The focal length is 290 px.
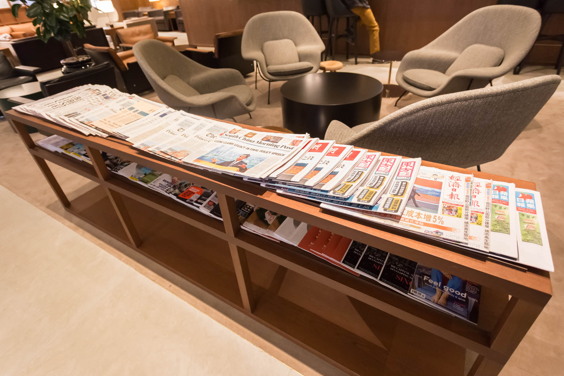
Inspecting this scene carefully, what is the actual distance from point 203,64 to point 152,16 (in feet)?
24.5

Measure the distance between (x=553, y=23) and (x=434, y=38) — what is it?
4.28 feet

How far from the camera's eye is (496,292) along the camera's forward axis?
0.83 metres

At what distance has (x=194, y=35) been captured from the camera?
6.66 m

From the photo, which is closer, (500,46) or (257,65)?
(500,46)

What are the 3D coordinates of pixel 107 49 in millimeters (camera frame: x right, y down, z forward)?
(-1944, -1538, 3283)

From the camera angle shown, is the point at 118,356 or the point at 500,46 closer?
the point at 118,356

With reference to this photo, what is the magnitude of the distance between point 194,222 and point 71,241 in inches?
42.2

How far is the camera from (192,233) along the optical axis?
1569mm

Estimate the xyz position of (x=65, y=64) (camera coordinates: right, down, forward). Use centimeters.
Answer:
(-236, -134, 321)

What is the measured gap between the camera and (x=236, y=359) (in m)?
1.10

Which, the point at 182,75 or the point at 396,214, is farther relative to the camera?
the point at 182,75

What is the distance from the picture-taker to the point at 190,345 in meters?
1.16

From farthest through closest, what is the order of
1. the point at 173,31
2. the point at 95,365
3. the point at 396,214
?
the point at 173,31
the point at 95,365
the point at 396,214

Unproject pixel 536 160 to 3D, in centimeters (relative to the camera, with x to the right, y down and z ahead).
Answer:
(182, -20, 211)

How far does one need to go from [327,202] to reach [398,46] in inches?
189

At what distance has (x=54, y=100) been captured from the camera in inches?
57.4

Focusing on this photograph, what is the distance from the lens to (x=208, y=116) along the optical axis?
89.8 inches

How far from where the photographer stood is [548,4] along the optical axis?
10.5 ft

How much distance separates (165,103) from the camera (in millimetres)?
2289

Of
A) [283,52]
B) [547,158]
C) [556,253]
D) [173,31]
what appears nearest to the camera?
[556,253]

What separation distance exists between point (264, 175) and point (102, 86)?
1325 mm

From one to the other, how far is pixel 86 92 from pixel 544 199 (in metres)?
2.65
